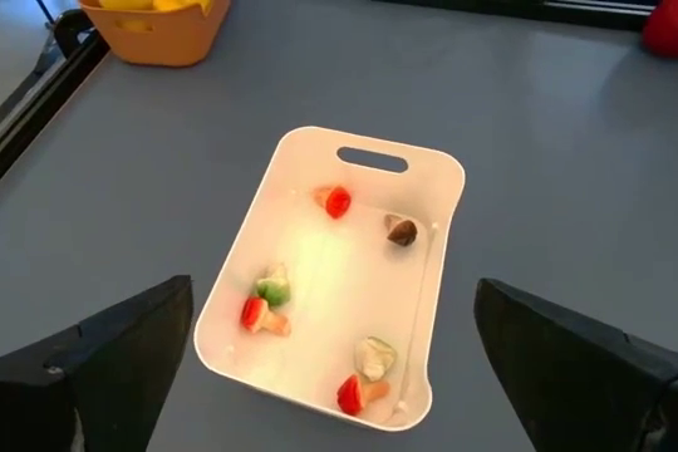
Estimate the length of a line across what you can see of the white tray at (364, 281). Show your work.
True size ≈ 20.2 cm
Opposite edges: (305, 405), (359, 136)
Apparent size = √((359 − 305)² + (405 − 136)²) = 274 px
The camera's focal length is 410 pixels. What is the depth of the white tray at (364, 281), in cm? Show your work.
Depth = focal length × true size ÷ apparent size = 410 × 20.2 ÷ 274 = 30.2 cm
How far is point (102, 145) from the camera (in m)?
0.44
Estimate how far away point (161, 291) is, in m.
0.10
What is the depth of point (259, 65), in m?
0.49
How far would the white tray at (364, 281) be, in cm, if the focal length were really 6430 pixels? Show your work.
Depth = focal length × true size ÷ apparent size = 6430 × 20.2 ÷ 274 = 474.0 cm
